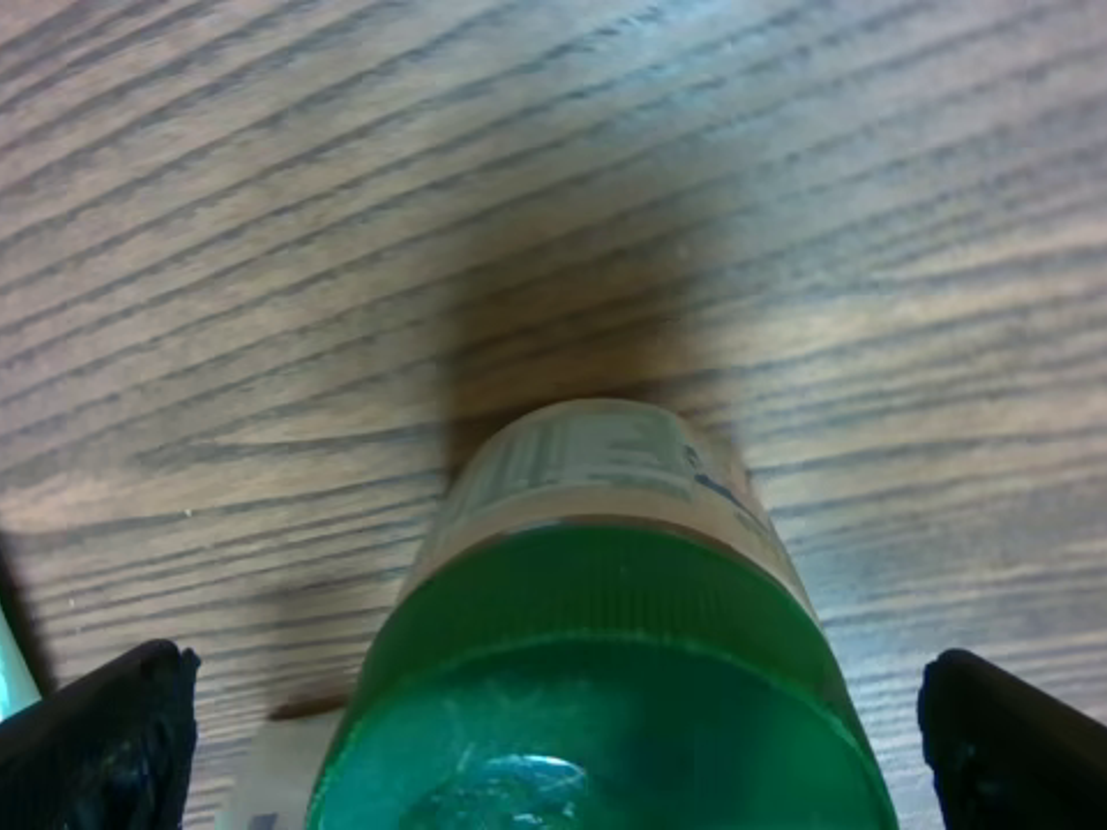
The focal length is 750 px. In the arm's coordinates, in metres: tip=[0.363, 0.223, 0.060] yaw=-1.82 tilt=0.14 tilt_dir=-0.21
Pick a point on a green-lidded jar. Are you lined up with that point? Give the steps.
Green-lidded jar: at (600, 683)
Where the gripper would land: (580, 486)
Gap right in the image ≈ 0.002 m
Gap up in the image ≈ 0.015 m (measured parallel to the ground, though from here the point appears below the landing spot)
Image right, in the arm's axes = (cos(yaw), sin(yaw)) = (cos(-1.82), sin(-1.82)) = (-0.247, -0.969)
Image up, in the arm's axes = (-sin(yaw), cos(yaw)) = (0.969, -0.247)
Move = gap right × image right + gap up × image up = 0.002 × (-0.247, -0.969) + 0.015 × (0.969, -0.247) = (0.014, -0.006) m
New position = tip + move = (0.363, 0.223) + (0.014, -0.006) = (0.377, 0.217) m
Length of the move = √(0.014² + (-0.006)²) = 0.015 m
Lined up (within 0.02 m)? 0.015 < 0.02, so yes
